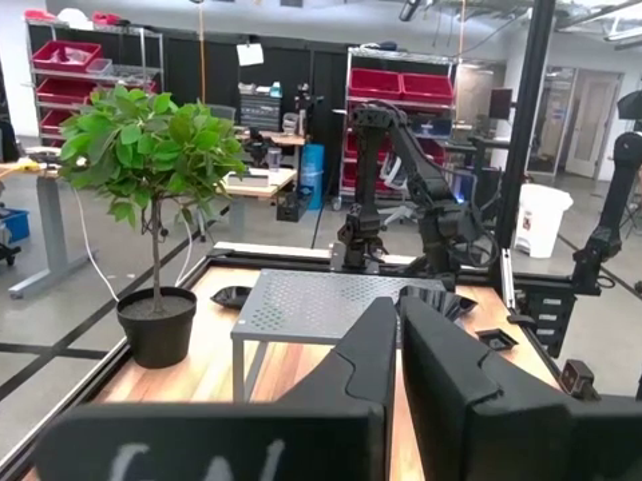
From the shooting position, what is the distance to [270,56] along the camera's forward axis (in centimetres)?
459.4

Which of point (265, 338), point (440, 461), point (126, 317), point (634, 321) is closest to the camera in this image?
point (440, 461)

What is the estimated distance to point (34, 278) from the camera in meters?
2.701

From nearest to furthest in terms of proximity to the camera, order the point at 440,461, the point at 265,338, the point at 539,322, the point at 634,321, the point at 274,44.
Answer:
1. the point at 440,461
2. the point at 265,338
3. the point at 539,322
4. the point at 634,321
5. the point at 274,44

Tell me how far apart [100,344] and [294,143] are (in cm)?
253.4

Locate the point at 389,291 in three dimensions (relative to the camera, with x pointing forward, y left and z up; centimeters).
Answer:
(71.1, -11.5, -8.5)

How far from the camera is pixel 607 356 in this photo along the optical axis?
7.698 feet

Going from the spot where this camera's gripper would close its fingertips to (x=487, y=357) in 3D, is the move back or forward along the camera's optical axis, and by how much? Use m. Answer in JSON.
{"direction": "back", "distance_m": 0.038}

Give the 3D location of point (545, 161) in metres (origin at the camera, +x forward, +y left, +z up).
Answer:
(4.860, -2.631, 0.936)

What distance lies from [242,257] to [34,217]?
3.172 metres

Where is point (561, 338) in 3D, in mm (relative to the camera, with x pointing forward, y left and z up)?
(1115, -652, -268)

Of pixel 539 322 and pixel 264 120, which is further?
pixel 264 120

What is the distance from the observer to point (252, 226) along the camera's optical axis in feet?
11.025

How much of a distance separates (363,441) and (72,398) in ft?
2.280

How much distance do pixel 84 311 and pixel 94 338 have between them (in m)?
0.304

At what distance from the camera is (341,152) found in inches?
184.03

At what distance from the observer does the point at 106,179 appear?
0.556 meters

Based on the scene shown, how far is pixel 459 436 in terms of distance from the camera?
0.064 metres

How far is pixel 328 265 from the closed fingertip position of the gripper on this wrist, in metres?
1.035

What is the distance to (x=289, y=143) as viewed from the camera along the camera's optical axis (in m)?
4.145

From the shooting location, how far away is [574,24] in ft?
15.066

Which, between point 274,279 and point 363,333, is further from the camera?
point 274,279

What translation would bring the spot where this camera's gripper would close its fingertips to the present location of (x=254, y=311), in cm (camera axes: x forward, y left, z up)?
(50.8, 11.1, -8.0)

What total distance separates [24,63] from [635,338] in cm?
585.0

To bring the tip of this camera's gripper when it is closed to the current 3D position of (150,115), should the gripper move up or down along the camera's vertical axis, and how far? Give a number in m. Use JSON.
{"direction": "up", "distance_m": 0.178}

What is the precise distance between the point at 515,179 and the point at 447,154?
11.207ft

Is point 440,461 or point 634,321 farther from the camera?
point 634,321
